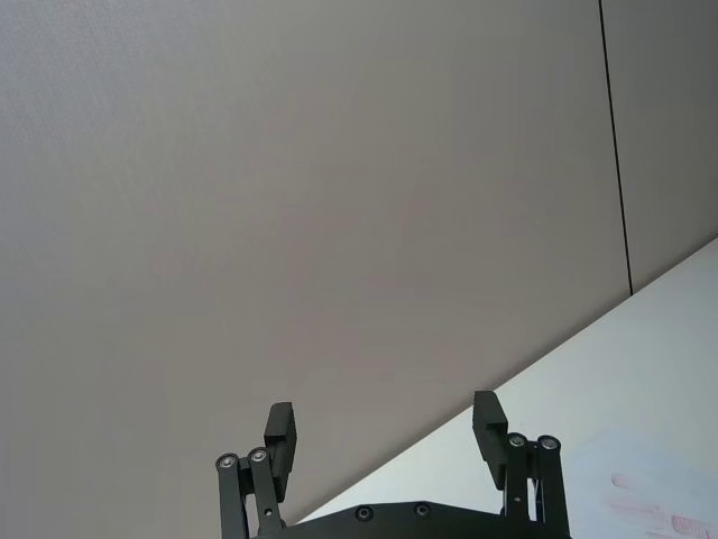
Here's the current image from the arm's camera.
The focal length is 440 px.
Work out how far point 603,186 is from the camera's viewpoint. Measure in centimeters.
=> 49.7 centimeters or so.
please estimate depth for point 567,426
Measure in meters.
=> Point 567,426 sits about 0.373 meters away.
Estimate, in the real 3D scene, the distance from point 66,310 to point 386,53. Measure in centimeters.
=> That's roughly 29.0 centimeters.
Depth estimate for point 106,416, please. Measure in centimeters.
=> It's 28.4 centimeters away.
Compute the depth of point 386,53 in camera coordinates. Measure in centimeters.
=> I'd say 34.7 centimeters.
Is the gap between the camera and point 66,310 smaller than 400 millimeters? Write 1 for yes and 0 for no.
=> 1
